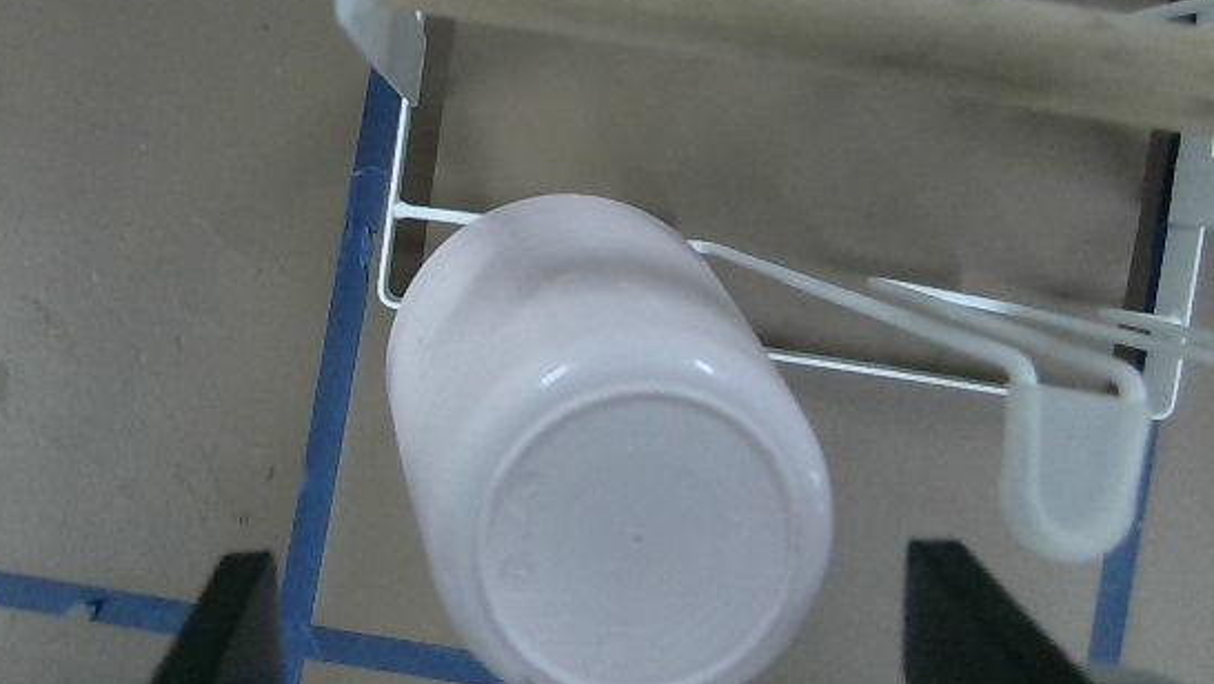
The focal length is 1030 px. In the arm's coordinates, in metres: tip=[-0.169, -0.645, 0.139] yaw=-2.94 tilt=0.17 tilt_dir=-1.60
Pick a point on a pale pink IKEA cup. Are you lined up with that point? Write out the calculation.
Pale pink IKEA cup: at (609, 531)
Where the gripper would land: (584, 569)
Offset right in the picture ≈ 0.001 m
Offset up in the picture ≈ 0.011 m
Picture right, in the arm's axes = (cos(yaw), sin(yaw)) = (cos(-2.94), sin(-2.94)) = (-0.980, -0.200)
Picture up, in the arm's axes = (-sin(yaw), cos(yaw)) = (0.200, -0.980)
Move = offset right × picture right + offset up × picture up = 0.001 × (-0.980, -0.200) + 0.011 × (0.200, -0.980) = (0.001, -0.011) m
Goal = tip + move = (-0.169, -0.645) + (0.001, -0.011) = (-0.168, -0.656) m
Distance to move = √(0.001² + (-0.011)²) = 0.011 m
Lined up (within 0.02 m)? 0.011 < 0.02, so yes
